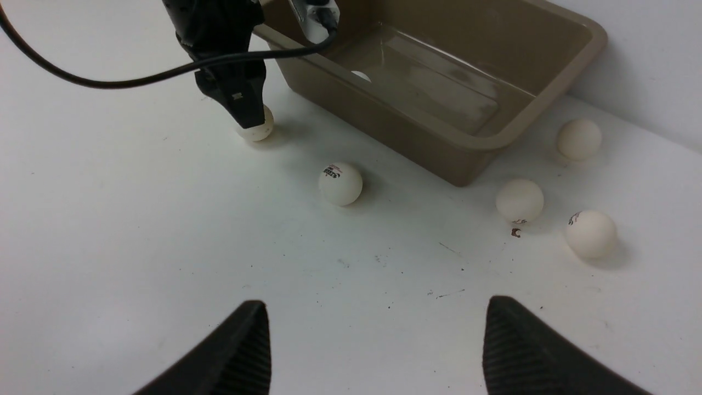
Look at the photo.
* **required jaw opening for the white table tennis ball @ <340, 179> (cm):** 3.8
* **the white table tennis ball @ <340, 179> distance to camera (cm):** 43.5
